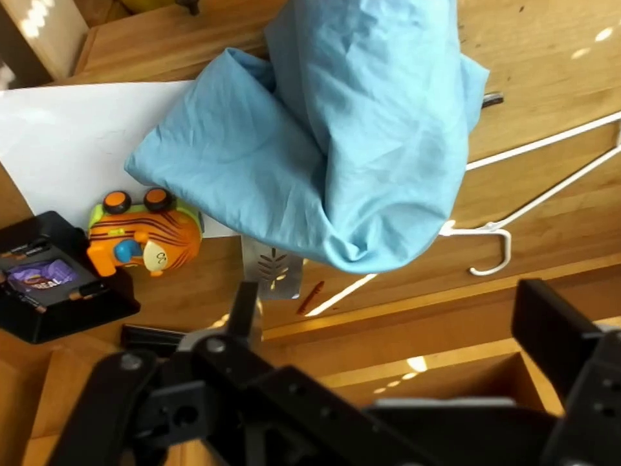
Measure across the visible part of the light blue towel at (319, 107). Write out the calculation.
True size ≈ 22.0 cm
Edge pixels: (205, 69), (466, 158)
Apparent size = sqrt((466 - 205)^2 + (158 - 69)^2) = 276 px
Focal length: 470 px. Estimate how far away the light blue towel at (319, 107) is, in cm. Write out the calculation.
Distance = focal length * true size / apparent size = 470 * 22.0 / 276 = 37.5 cm
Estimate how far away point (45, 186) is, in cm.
50.3
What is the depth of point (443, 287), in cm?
72.7
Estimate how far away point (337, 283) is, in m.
0.68
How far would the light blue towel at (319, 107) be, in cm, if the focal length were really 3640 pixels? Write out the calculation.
Distance = focal length * true size / apparent size = 3640 * 22.0 / 276 = 290.1 cm
